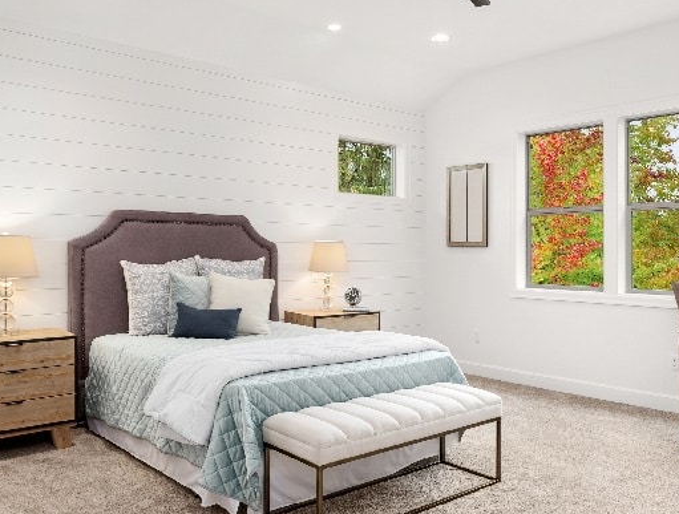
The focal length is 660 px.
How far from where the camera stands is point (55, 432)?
13.0 ft

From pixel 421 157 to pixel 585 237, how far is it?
6.25ft

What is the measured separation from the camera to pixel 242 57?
5.33m

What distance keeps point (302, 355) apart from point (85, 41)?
2865mm

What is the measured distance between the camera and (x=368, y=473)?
10.8ft

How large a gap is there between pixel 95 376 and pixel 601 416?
346cm

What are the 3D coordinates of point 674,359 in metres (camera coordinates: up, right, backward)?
(-0.75, 2.46, -4.76)

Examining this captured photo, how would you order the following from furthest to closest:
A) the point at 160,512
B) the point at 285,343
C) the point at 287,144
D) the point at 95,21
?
the point at 287,144 > the point at 95,21 > the point at 285,343 > the point at 160,512

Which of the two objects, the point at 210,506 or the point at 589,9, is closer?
the point at 210,506

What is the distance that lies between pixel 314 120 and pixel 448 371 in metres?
3.01

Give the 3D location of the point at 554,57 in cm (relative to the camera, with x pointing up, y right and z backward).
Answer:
(168, 182, -559)

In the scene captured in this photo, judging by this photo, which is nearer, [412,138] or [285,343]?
[285,343]

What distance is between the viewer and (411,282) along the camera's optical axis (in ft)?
21.8

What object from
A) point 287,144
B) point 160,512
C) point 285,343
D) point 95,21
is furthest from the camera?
point 287,144

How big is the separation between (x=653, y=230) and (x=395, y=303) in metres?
2.44

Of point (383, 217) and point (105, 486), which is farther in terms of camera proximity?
point (383, 217)

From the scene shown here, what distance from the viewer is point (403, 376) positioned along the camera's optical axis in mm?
3473

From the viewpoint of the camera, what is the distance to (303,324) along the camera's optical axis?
5417 mm

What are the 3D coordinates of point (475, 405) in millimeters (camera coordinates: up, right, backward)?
(-724, 660, -3189)

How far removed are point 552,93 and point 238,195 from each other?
2.78 metres

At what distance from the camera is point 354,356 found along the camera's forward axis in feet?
11.4

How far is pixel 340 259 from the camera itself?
5665mm

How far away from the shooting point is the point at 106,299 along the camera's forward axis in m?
4.62
